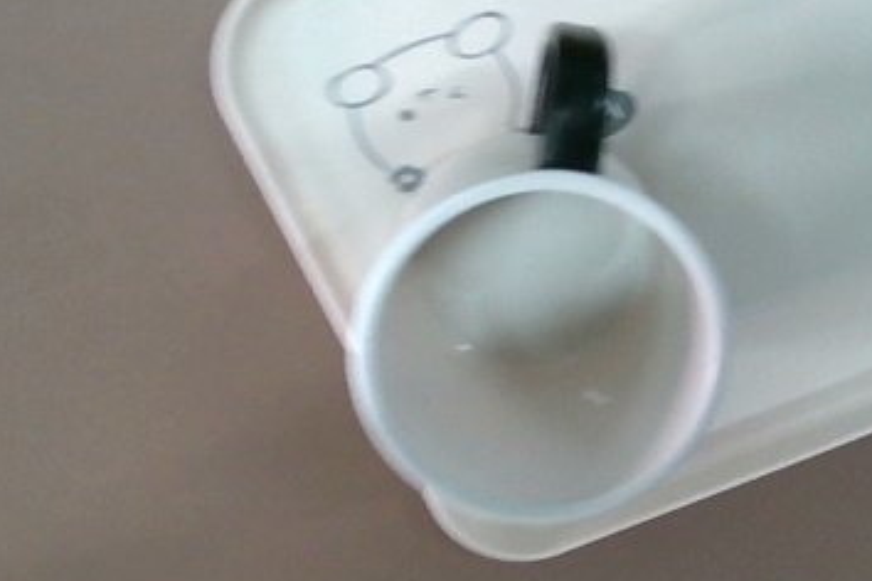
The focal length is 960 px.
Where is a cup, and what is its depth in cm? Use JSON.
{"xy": [535, 328], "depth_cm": 32.4}
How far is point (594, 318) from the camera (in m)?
0.32
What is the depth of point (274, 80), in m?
0.30
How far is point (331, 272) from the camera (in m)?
0.32
